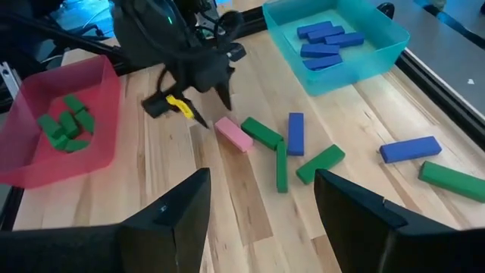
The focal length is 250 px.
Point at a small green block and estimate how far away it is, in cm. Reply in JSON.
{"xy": [255, 129], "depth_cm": 41.6}
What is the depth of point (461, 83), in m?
1.476
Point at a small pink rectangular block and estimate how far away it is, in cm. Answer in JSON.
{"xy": [226, 127], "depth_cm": 42.7}
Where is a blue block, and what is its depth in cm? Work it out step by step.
Pixel: (408, 150)
Edges: (381, 154), (438, 144)
Apparent size = √((438 - 381)² + (154 - 144)²) = 58 px
Actual size ≈ 7.9 cm
Depth = focal length · actual size / apparent size = 250 · 7.9 / 58 = 34.1 cm
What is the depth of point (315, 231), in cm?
32.3
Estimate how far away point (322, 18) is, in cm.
57.0
